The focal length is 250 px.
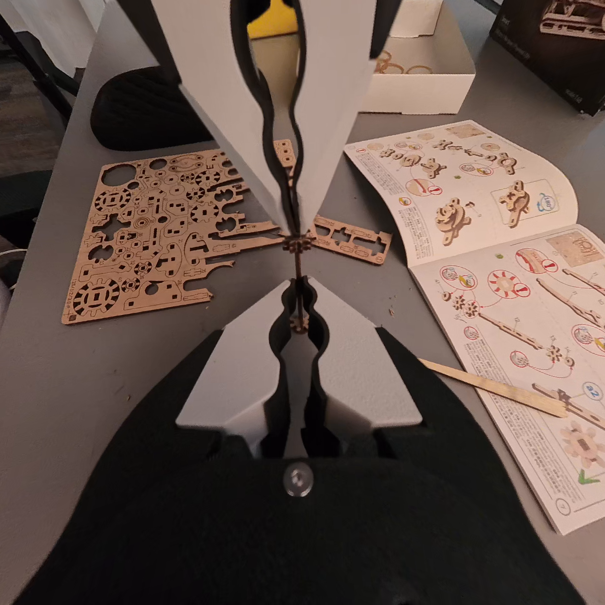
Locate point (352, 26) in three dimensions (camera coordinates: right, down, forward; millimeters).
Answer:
(13, -74, 68)

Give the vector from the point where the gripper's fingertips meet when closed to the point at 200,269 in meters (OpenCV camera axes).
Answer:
(-0.073, -0.011, 0.033)

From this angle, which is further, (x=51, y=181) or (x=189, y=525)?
(x=51, y=181)

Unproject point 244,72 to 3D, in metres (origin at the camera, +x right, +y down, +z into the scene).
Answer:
(-0.018, -0.070, 0.078)

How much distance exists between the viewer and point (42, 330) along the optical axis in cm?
17.0

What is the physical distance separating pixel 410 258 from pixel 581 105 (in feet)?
0.900

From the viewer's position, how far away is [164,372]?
156 mm

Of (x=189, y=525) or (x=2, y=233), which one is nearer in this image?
(x=189, y=525)

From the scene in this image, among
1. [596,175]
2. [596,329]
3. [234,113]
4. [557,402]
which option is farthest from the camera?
[596,175]

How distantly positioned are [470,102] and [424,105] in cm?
6.1

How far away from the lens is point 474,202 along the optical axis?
0.190 metres

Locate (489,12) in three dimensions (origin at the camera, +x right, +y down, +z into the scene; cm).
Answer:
(27.4, -42.4, 37.1)

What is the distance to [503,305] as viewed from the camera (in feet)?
0.552

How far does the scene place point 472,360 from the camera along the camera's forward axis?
6.05 inches

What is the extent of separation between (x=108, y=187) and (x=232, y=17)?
22.2cm

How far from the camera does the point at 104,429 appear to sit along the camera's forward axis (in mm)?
143

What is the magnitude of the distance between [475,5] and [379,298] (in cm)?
53.3

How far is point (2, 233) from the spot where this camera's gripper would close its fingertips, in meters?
0.571

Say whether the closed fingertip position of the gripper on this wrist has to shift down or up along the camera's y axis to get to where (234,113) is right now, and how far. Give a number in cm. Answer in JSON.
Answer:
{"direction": "up", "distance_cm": 4.8}

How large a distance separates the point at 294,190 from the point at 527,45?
0.414 meters

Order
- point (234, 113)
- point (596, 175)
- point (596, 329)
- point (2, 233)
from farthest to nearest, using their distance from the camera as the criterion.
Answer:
point (2, 233) > point (596, 175) > point (596, 329) > point (234, 113)

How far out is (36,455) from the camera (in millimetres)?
138

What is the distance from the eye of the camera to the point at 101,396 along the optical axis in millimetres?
151

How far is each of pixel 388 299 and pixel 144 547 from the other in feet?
0.536

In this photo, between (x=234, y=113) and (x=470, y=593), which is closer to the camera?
(x=470, y=593)

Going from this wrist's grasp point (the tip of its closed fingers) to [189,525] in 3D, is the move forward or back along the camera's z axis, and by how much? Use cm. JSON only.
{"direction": "back", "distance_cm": 10.9}

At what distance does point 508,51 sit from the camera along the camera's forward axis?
31.9cm
